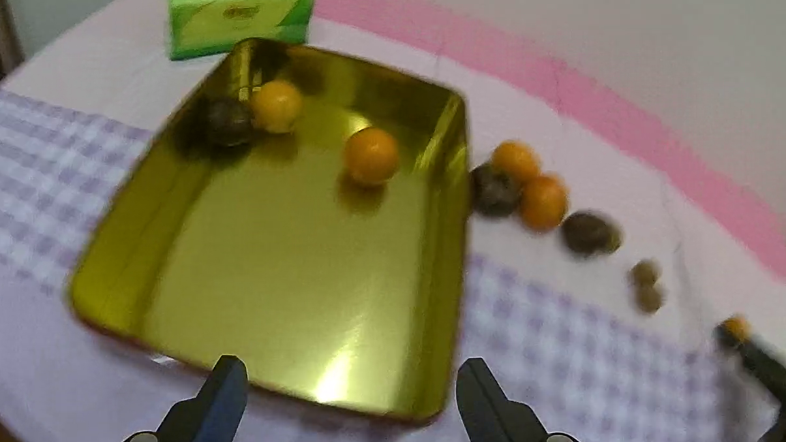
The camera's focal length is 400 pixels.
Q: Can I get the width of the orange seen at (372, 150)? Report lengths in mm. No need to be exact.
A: 35 millimetres
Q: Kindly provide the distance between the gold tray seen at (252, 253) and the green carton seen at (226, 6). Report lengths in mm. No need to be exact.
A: 226 millimetres
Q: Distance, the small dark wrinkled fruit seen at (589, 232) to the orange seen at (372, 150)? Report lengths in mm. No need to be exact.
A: 172 millimetres
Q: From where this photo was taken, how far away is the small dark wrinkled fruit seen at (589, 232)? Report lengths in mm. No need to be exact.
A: 260 millimetres
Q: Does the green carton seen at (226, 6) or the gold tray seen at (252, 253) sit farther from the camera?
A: the green carton
